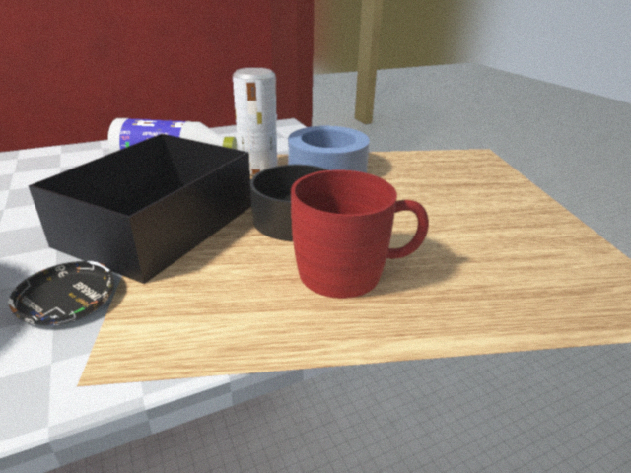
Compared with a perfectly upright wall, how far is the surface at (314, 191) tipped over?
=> 1 deg
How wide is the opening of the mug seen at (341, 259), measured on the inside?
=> 84mm
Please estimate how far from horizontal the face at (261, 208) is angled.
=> 90 deg
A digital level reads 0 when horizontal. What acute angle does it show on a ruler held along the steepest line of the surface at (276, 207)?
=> 90 deg
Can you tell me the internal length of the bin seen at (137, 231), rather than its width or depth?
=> 171mm
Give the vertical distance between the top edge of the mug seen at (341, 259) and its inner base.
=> 83mm
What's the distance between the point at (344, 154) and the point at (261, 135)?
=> 111mm
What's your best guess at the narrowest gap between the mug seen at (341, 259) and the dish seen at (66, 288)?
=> 158mm
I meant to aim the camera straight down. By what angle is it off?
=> 59 deg
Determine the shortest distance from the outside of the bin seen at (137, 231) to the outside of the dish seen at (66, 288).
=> 7mm
